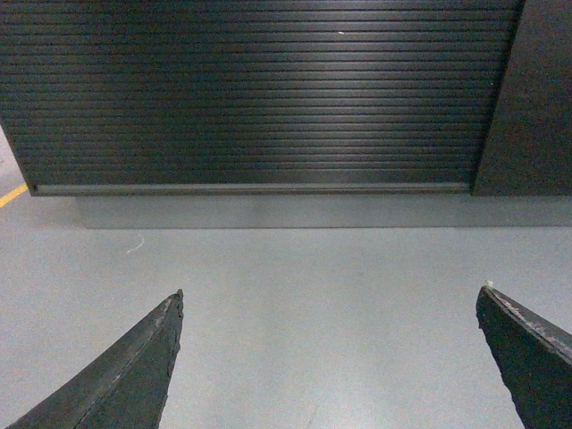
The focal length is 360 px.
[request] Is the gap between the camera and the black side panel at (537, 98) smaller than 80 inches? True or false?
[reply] True.
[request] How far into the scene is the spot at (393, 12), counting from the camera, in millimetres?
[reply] 811 millimetres, roughly.
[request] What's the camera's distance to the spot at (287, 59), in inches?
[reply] Roughly 34.3 inches from the viewpoint.
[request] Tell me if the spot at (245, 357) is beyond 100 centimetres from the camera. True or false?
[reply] False.
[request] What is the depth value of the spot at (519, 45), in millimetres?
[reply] Looks like 816 millimetres.
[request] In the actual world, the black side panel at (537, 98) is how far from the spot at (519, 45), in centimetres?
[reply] roughly 14.3 centimetres
